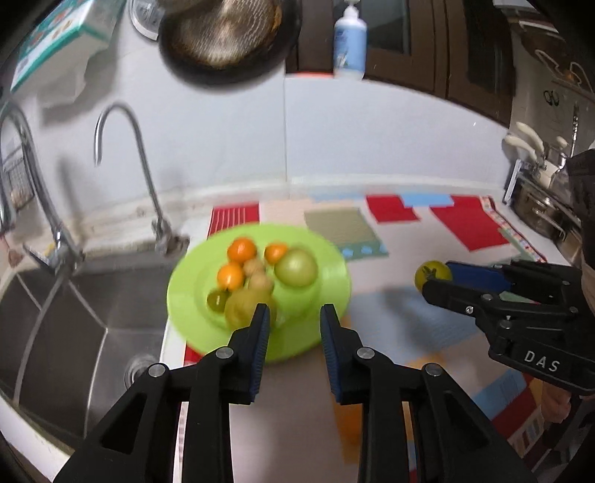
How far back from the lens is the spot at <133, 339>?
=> Approx. 16.3 inches
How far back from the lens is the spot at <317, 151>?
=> Approx. 15.5 inches
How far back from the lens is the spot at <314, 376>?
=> Approx. 7.4 inches
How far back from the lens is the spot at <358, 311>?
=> Approx. 9.6 inches
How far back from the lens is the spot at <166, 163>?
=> Approx. 13.9 inches
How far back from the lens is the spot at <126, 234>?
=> Approx. 15.1 inches
